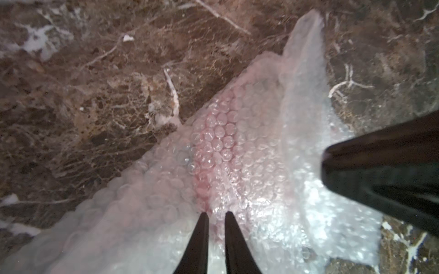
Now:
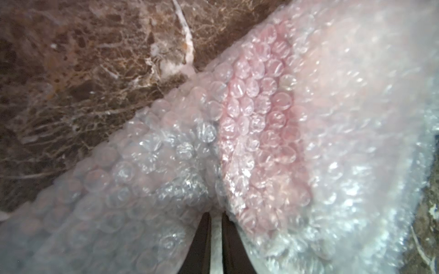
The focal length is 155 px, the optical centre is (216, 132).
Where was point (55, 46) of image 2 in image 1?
[82, 109]
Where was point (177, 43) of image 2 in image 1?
[167, 102]
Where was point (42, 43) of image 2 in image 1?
[73, 107]
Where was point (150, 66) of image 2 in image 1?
[148, 119]
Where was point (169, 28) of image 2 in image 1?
[162, 91]
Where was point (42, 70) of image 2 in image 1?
[72, 125]
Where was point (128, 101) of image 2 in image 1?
[131, 144]
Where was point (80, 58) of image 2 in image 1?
[99, 116]
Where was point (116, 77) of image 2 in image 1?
[124, 127]
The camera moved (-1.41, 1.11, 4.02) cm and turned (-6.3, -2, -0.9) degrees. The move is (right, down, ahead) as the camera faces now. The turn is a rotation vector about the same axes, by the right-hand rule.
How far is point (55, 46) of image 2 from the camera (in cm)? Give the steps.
In image 1: (82, 109)
Lens distortion: small, but non-square pixels can throw off triangulation
Estimated depth ≈ 8.4 cm
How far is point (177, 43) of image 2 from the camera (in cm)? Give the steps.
In image 1: (167, 102)
Lens distortion: small, but non-square pixels can throw off triangulation
Estimated depth ≈ 9.9 cm
